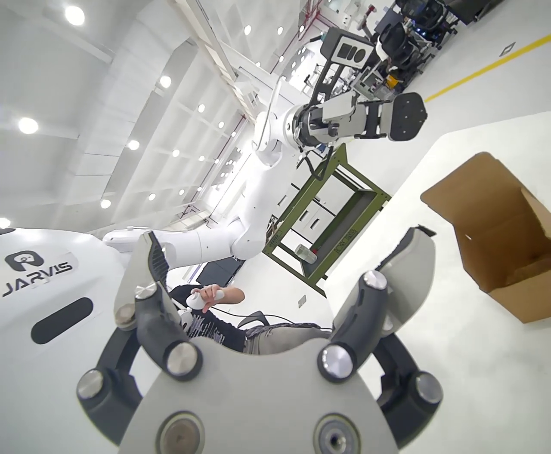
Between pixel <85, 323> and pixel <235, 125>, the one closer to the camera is pixel <85, 323>.
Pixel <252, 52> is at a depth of 5.7 metres.
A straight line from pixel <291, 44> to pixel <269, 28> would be 1.1 metres long.
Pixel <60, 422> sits 0.2 metres from the camera.
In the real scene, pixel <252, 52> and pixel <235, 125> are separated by 2.1 metres, point to point.
